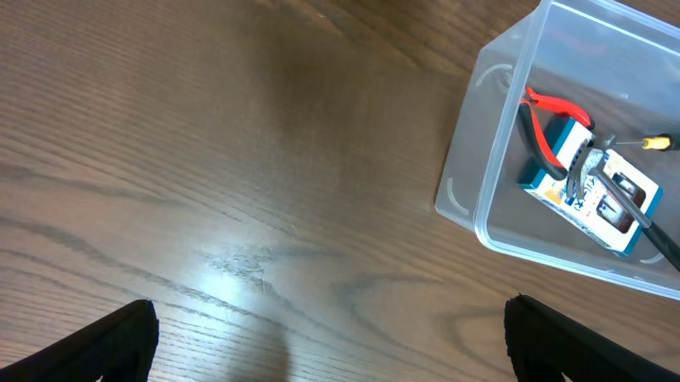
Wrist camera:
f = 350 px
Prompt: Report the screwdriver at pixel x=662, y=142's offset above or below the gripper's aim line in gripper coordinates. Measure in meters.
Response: It's 0.033 m down in the gripper's frame.

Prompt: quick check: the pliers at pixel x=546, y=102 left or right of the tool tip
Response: Right.

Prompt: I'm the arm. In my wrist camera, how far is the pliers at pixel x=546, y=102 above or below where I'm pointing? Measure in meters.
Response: Around 0.005 m up, I think.

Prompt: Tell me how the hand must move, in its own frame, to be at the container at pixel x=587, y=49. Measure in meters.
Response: It's 0.206 m to the right, 0.053 m up and 0.241 m forward in the gripper's frame.

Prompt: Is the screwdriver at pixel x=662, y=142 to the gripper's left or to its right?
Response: Looks like right.

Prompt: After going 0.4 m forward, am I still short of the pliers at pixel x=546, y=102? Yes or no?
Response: no

